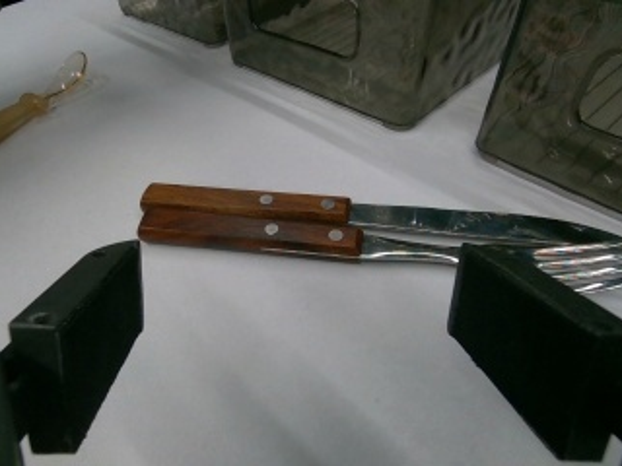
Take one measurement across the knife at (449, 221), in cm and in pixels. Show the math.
Actual span: about 19.4 cm
Edge pixels: (143, 195), (615, 236)
Span in the image = sqrt((615 - 143)^2 + (236 - 195)^2) = 474 px
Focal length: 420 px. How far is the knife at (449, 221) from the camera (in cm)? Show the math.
Distance = focal length * actual span / span in the image = 420 * 19.4 / 474 = 17.2 cm
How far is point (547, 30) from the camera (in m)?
0.155
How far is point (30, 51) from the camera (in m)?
0.373
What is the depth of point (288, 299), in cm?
16.3
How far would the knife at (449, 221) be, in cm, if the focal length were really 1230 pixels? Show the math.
Distance = focal length * actual span / span in the image = 1230 * 19.4 / 474 = 50.3 cm
